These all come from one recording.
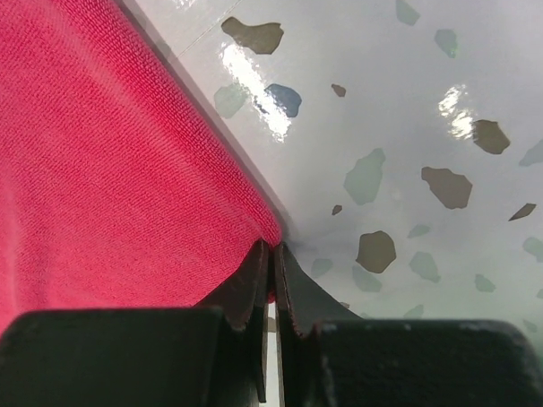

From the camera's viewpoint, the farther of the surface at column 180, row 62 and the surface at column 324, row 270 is the surface at column 324, row 270.
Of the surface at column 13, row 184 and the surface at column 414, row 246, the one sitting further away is the surface at column 13, row 184.
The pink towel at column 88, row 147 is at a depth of 0.144 m.
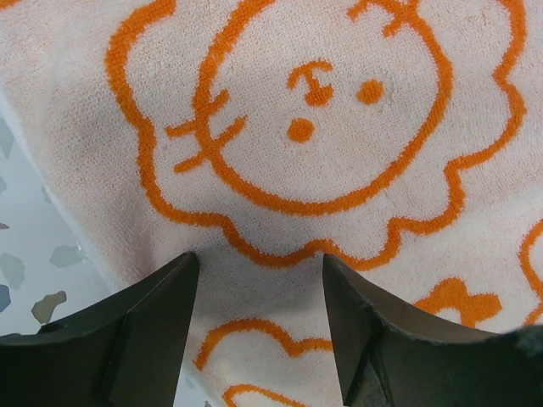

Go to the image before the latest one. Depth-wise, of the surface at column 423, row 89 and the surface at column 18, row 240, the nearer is the surface at column 423, row 89.
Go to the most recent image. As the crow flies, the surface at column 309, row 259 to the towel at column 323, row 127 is 0.060 m.
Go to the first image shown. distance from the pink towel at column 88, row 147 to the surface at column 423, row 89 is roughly 0.127 m
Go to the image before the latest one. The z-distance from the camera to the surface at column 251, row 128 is 0.127 m.
